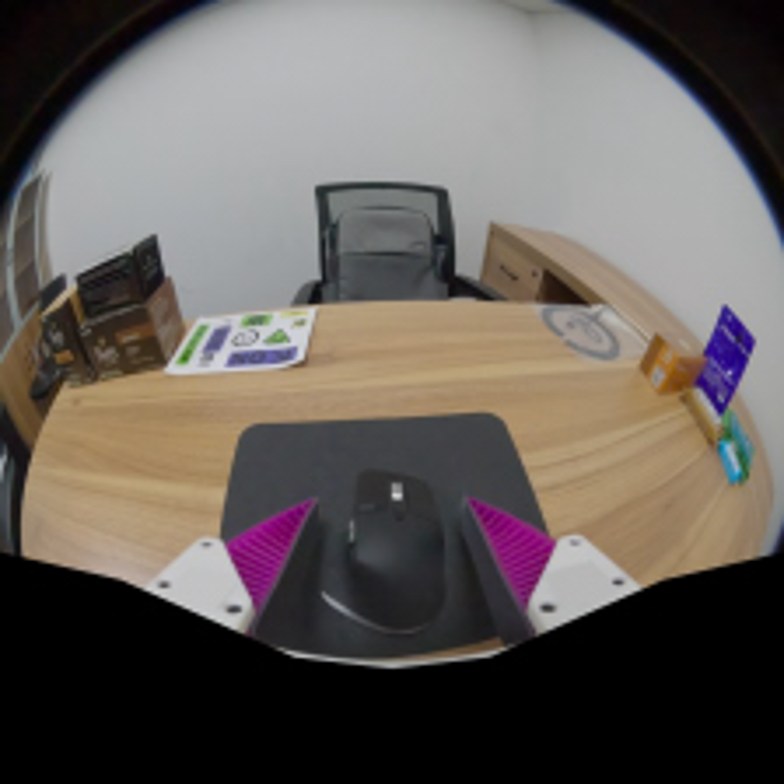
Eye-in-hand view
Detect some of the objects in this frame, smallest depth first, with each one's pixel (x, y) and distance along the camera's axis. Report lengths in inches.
1. black computer mouse: [386, 572], 5.8 in
2. black mouse pad: [278, 467], 9.4 in
3. sticker sheet: [264, 341], 14.5 in
4. black office chair: [376, 239], 29.2 in
5. wooden cabinet: [512, 267], 40.0 in

